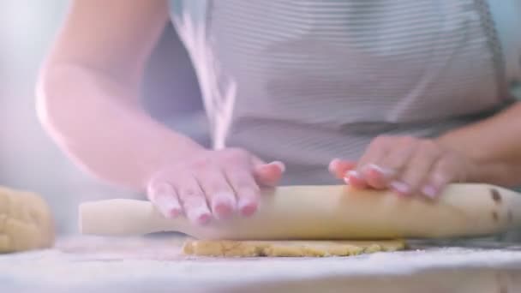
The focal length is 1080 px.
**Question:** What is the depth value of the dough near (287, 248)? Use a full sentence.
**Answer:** Along the camera's viewing axis, the dough near (287, 248) is 121 centimeters out.

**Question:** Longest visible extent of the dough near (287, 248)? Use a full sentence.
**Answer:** In the real world, the longest dimension of the dough near (287, 248) is about 25 centimeters.

